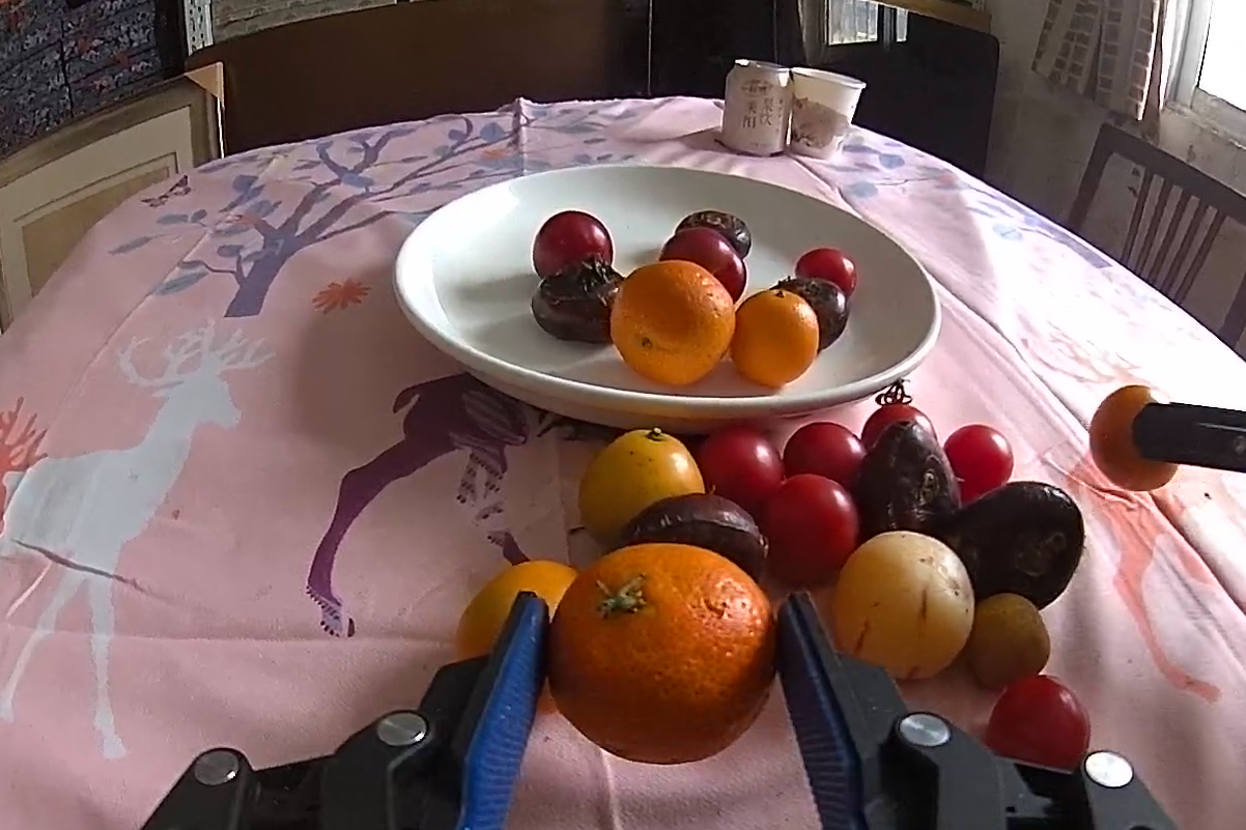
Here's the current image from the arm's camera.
Toward which side of the frame must the cherry tomato at [1041, 726] be moved to get to the orange at [660, 637]? Say left or right.
Answer: Left
Down or up in the picture: which way must the paper cup go to end up at the orange at [660, 637]?
Answer: Down
To end up at the paper cup, should the white plate at [464, 282] be nudged left or right?
Answer: Right
With an aperture of 2 cm, is the gripper wide enough for the orange at [660, 637]? Answer yes or no.
Answer: No
On the screen, which way vertically is the white plate at [464, 282] from the paper cup? Up or down?
Answer: Down
Is the cherry tomato at [1041, 726] supposed to come closer to the camera or go farther from the camera to get to the white plate at [464, 282]?
Answer: Farther
Up or down in the image: which way must the white plate at [464, 282] move to reach the cherry tomato at [1041, 726]?
Answer: Down
